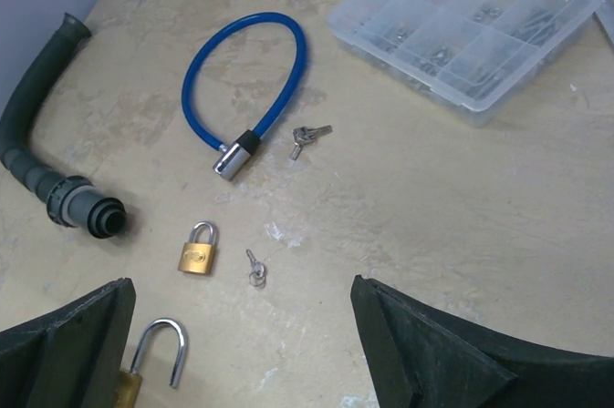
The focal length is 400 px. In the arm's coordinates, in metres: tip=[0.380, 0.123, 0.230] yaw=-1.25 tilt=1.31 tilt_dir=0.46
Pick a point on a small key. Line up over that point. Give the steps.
Small key: at (305, 134)
Going straight down, the gripper lands at: (366, 365)
Offset right in the image ~ -0.025 m
Offset up in the image ~ 0.230 m
Image right, in the arm's axes = (cos(yaw), sin(yaw)) = (cos(-1.25), sin(-1.25)) = (0.315, -0.949)
Image up, in the arm's axes = (-sin(yaw), cos(yaw)) = (0.949, 0.315)
Move = offset right * image right + offset up * image up = -0.025 * (0.315, -0.949) + 0.230 * (0.949, 0.315) = (0.210, 0.096) m
New position = tip + move = (0.380, 0.123) + (0.210, 0.096) = (0.590, 0.219) m
Length of the move = sqrt(0.210**2 + 0.096**2) = 0.231 m
Already lined up (within 0.02 m)? 0.231 >= 0.02, so no
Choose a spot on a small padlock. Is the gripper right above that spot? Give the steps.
Small padlock: at (197, 257)
Going straight down, the gripper lands at: (366, 365)
Offset right in the image ~ -0.154 m
Offset up in the image ~ 0.114 m
Image right, in the arm's axes = (cos(yaw), sin(yaw)) = (cos(-1.25), sin(-1.25)) = (0.315, -0.949)
Image up, in the arm's axes = (-sin(yaw), cos(yaw)) = (0.949, 0.315)
Move = offset right * image right + offset up * image up = -0.154 * (0.315, -0.949) + 0.114 * (0.949, 0.315) = (0.060, 0.182) m
New position = tip + move = (0.380, 0.123) + (0.060, 0.182) = (0.440, 0.305) m
Length of the move = sqrt(0.060**2 + 0.182**2) = 0.192 m
Lined up (within 0.02 m)? 0.192 >= 0.02, so no
